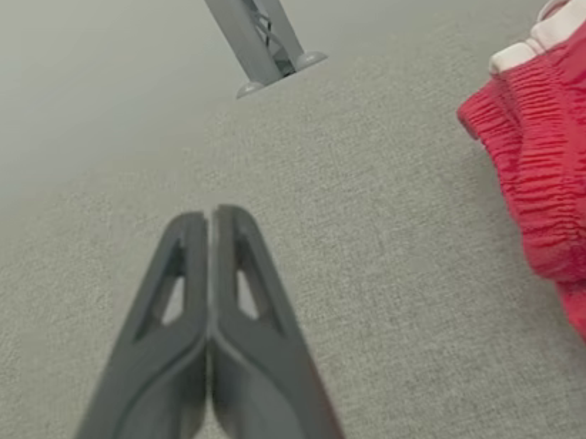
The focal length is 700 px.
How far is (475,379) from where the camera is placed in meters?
0.25

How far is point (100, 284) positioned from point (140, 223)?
0.05 meters

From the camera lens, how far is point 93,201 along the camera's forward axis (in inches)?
18.61

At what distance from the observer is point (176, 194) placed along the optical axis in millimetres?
424

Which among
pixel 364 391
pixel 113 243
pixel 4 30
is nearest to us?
pixel 364 391

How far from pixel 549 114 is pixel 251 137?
218 mm

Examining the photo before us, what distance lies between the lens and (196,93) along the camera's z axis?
2.676 ft

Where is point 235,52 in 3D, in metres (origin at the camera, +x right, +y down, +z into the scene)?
(-0.068, -0.193, 0.795)

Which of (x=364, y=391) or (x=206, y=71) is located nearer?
(x=364, y=391)

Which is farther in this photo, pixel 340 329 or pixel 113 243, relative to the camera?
pixel 113 243

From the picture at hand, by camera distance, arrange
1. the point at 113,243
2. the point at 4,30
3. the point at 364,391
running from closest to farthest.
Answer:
the point at 364,391
the point at 113,243
the point at 4,30

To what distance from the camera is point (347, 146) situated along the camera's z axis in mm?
387

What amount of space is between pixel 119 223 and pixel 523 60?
25.5cm

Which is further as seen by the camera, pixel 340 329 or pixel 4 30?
pixel 4 30

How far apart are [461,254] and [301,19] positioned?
54.4 cm

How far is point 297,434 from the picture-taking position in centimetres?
6.9

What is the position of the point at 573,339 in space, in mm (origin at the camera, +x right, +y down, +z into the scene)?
(91, 39, 250)

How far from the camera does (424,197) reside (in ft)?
1.08

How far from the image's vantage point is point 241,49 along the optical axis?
794mm

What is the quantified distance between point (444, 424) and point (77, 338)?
0.19m

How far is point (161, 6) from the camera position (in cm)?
75.0

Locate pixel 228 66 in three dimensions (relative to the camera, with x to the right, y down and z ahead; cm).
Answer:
(-7.7, -17.9, 80.2)

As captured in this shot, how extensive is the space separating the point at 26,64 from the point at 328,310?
60.9cm
